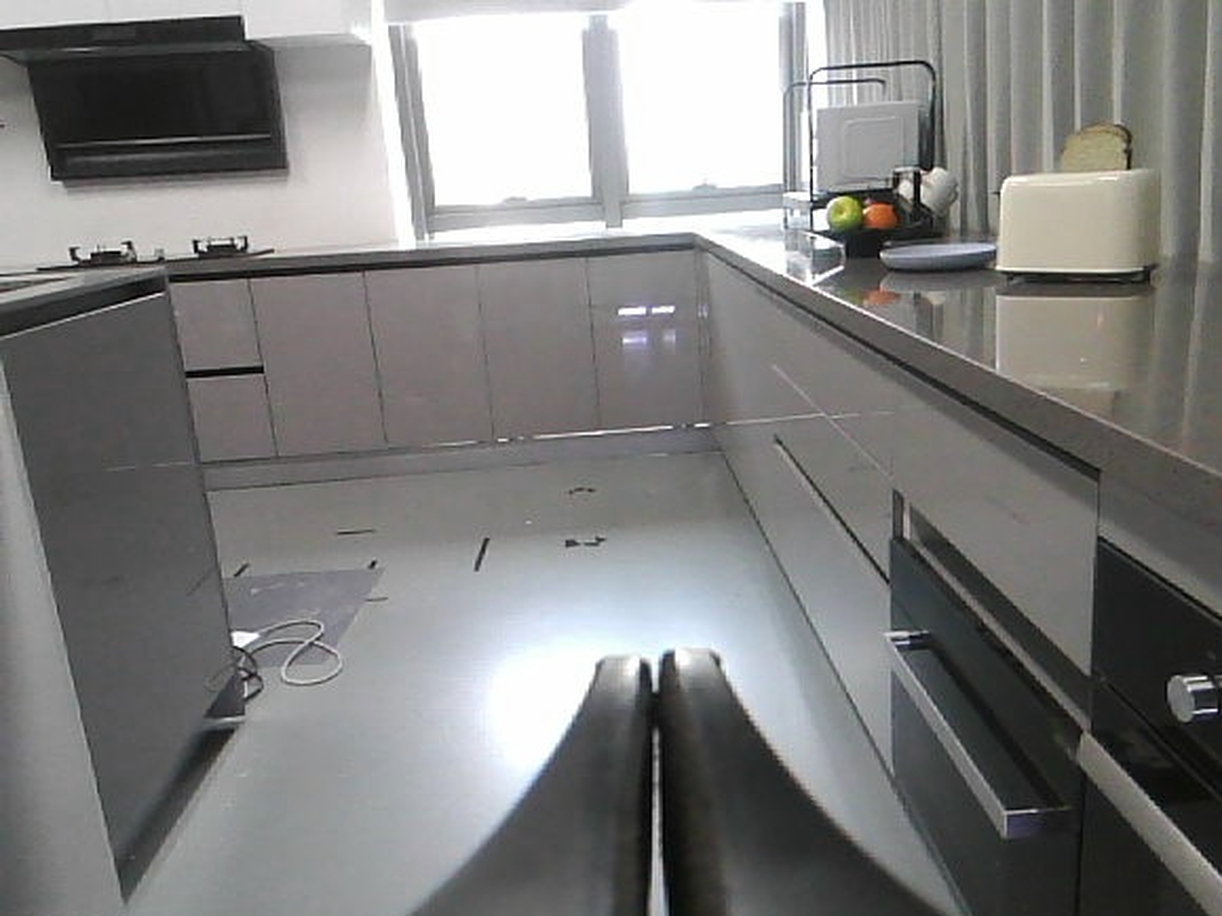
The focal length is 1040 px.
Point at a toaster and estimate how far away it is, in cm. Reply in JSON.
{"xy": [1079, 220], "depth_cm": 154.7}
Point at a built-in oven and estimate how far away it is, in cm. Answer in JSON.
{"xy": [1204, 845], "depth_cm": 70.5}
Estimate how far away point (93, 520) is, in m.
1.62
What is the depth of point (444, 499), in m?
3.66
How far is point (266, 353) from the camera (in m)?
3.94
